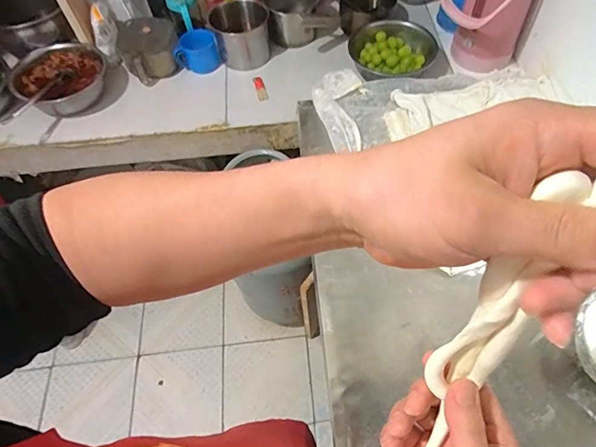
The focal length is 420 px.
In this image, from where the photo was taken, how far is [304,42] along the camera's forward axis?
1245 millimetres

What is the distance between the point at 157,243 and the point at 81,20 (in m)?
1.37

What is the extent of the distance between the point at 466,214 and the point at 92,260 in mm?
222

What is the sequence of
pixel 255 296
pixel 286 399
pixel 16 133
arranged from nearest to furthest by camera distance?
pixel 16 133 → pixel 255 296 → pixel 286 399

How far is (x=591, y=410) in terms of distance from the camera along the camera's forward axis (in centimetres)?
59.5

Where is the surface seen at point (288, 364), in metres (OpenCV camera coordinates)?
(-0.032, 0.512, 1.481)

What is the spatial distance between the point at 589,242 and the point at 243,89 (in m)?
1.19

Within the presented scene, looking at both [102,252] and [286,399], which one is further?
[286,399]

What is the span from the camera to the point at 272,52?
121.0 centimetres

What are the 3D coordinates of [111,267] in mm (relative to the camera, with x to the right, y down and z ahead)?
(-115, 28, 269)

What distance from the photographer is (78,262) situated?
0.27 m

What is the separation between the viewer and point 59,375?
1500 millimetres

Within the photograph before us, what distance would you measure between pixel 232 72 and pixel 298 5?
0.981ft

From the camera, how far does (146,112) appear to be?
121.5 cm

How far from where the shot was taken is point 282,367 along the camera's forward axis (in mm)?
1479

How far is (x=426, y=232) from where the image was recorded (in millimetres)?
158

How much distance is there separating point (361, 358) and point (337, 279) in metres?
0.15

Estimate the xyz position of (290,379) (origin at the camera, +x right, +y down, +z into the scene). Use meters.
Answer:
(-0.025, 0.557, 1.457)

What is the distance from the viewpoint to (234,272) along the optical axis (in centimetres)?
26.8

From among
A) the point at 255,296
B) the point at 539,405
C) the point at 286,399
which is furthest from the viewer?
the point at 286,399

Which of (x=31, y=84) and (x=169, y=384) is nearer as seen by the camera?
(x=31, y=84)

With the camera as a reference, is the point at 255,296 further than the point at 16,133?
Yes

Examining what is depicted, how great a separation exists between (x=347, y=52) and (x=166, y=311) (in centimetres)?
110.0
